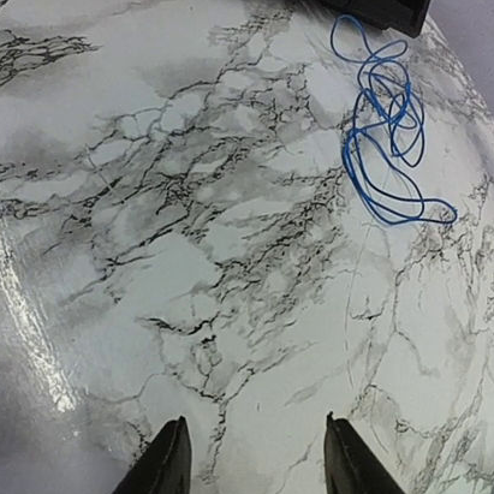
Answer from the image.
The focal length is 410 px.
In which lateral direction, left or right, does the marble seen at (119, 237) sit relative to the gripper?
Left.

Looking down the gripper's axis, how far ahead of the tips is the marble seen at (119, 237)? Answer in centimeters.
7.7 centimeters.

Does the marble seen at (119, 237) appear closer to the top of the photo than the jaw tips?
Yes.

